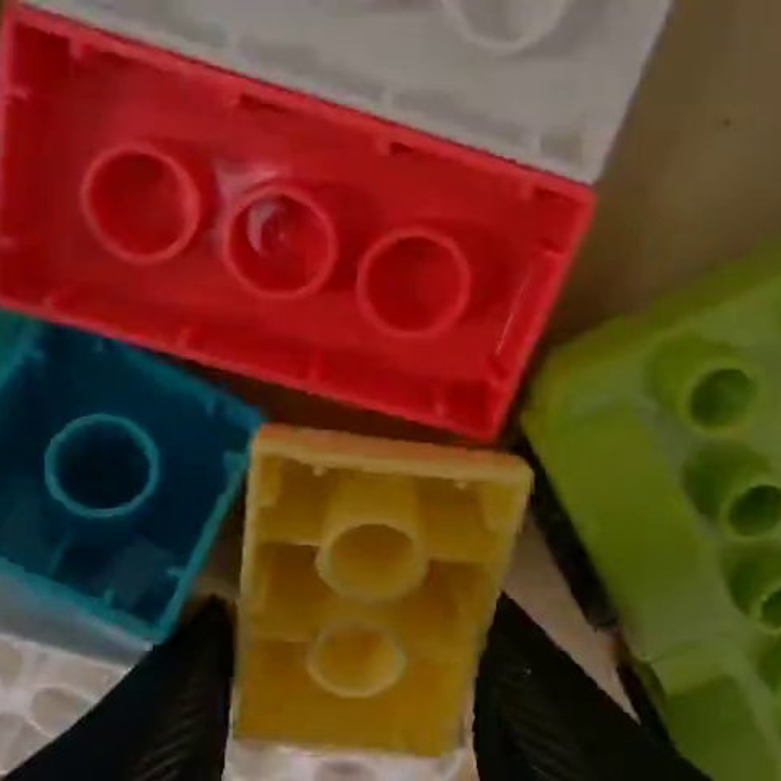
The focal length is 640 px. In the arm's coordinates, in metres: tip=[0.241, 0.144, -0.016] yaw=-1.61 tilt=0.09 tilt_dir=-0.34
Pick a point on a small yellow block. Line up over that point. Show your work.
Small yellow block: pixel (360, 571)
Spot straight below the gripper: (354, 627)
Error right in the image ~ 0.000 m
Error up in the image ~ 0.016 m
Image right, in the arm's axes = (cos(yaw), sin(yaw)) = (cos(-1.61), sin(-1.61)) = (-0.039, -0.999)
Image up, in the arm's axes = (-sin(yaw), cos(yaw)) = (0.999, -0.039)
Move = error right * image right + error up * image up = 0.000 * (-0.039, -0.999) + 0.016 * (0.999, -0.039) = (0.016, -0.001) m
Goal = tip + move = (0.241, 0.144) + (0.016, -0.001) = (0.257, 0.143) m
Length of the move = sqrt(0.016**2 + (-0.001)**2) = 0.016 m
Lined up already (within 0.02 m)? 0.016 < 0.02, so yes
